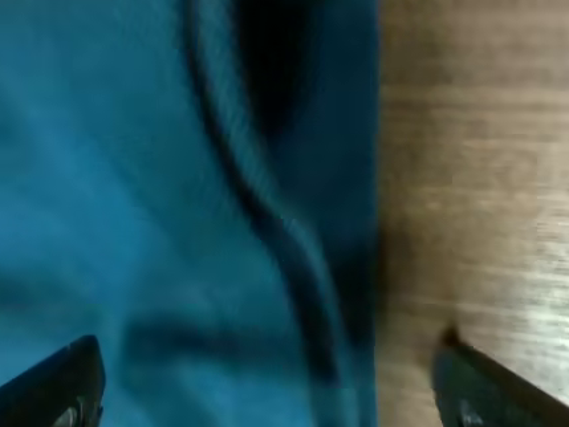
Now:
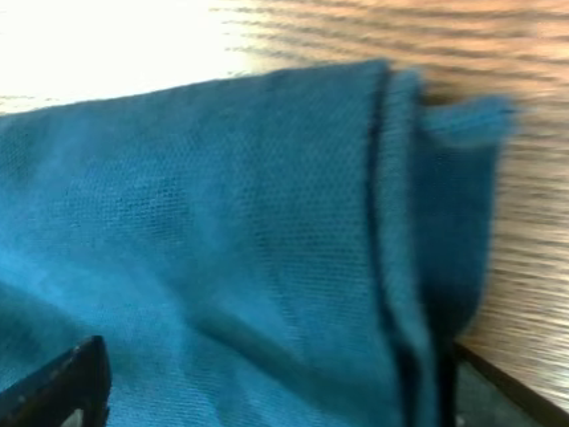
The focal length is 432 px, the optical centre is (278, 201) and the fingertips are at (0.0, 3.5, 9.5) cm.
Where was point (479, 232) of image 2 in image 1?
[369, 94]
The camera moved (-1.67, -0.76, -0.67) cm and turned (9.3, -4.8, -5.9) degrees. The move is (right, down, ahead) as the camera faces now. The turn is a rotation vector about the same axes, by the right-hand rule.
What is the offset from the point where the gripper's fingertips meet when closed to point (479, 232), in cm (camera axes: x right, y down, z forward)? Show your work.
Match in image 1: (369, 94)
Lens distortion: small
With the camera's turn undone = (369, 94) rotated by (-9.3, 4.8, 5.9) degrees = (412, 176)
Parallax in x = 412 - 479 = -67 px
Pixels from centre = 412 - 278 = 134 px
Depth = (focal length · move right - pixels from centre · move ahead) / parallax = (432 · (-1.67) - 134 · (-0.67)) / (-67) = (-721.44 - (-89.78)) / (-67) = -631.66 / (-67) = 9.4 cm
Right of the camera = (x - centre x) · depth / focal length = (479 - 278) · 9.4 / 432 = 4.4 cm
Down from the camera = (y - centre y) · depth / focal length = (232 - 201) · 9.4 / 432 = 0.7 cm
Offset = (right, down, depth) - fingertips = (4.4, 0.7, 9.4) - (0.0, 3.5, 9.5) = (4.4, -2.8, -0.1) cm
Would the fingertips close on that exact spot? no
